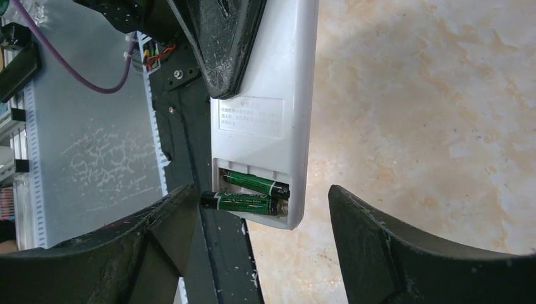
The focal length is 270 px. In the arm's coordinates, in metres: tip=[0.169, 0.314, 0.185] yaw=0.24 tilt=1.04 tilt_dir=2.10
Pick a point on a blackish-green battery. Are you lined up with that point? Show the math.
Blackish-green battery: pixel (268, 187)
Going straight down, the gripper lands at: (260, 191)
Gap right in the image ≈ 0.009 m
Gap up in the image ≈ 0.003 m
Image right, in the arm's axes = (cos(yaw), sin(yaw)) = (cos(0.24), sin(0.24)) = (0.971, 0.238)
Image up, in the arm's axes = (-sin(yaw), cos(yaw)) = (-0.238, 0.971)
Move = gap right × image right + gap up × image up = 0.009 × (0.971, 0.238) + 0.003 × (-0.238, 0.971) = (0.008, 0.005) m
New position = tip + move = (0.169, 0.314) + (0.008, 0.005) = (0.177, 0.319) m
Distance to move = √(0.008² + 0.005²) = 0.009 m
Lined up (within 0.02 m)? 0.009 < 0.02, so yes
